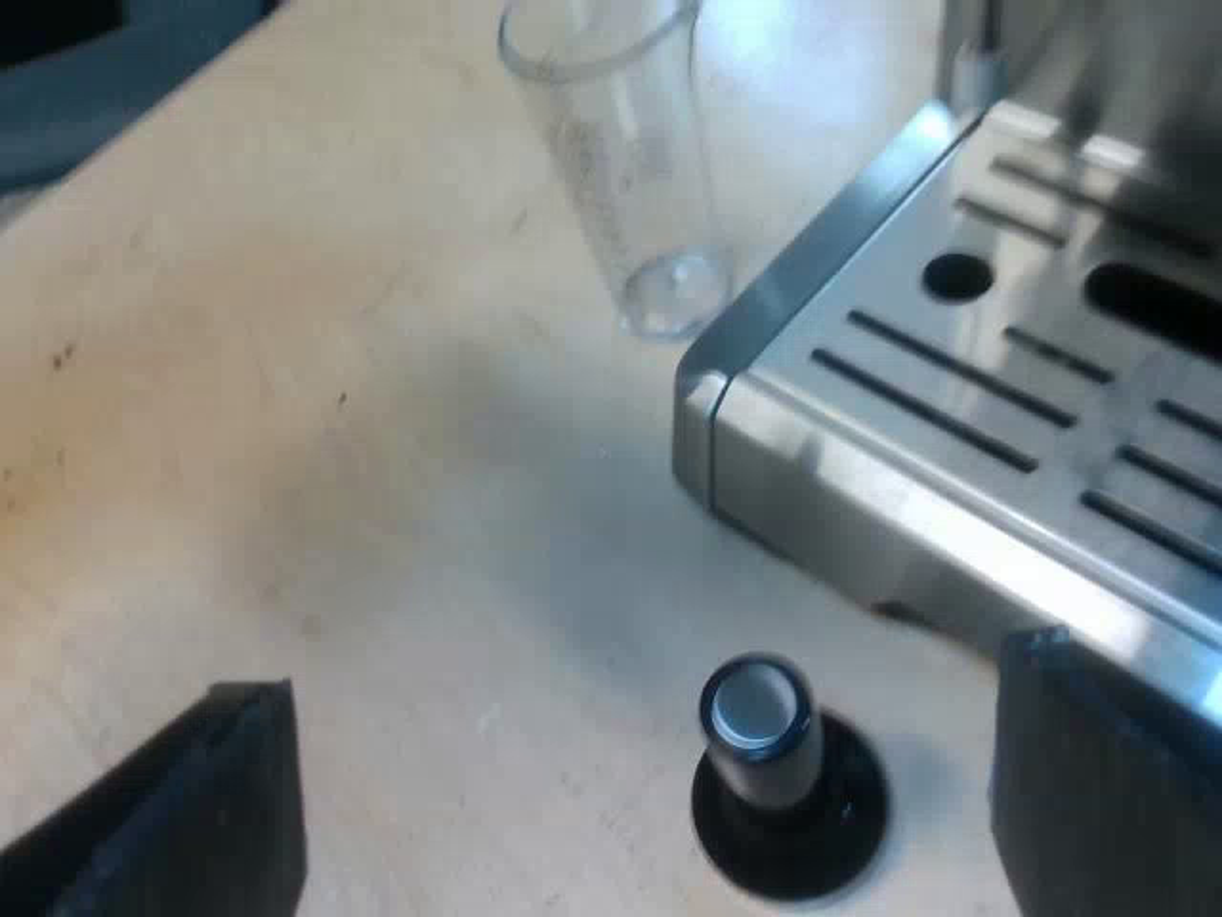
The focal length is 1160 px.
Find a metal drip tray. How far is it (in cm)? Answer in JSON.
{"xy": [1070, 383], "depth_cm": 28.9}
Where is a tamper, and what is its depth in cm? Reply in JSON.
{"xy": [774, 765], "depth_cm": 24.7}
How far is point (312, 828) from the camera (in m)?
0.34
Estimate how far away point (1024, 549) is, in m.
0.27
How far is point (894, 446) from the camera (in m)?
0.29
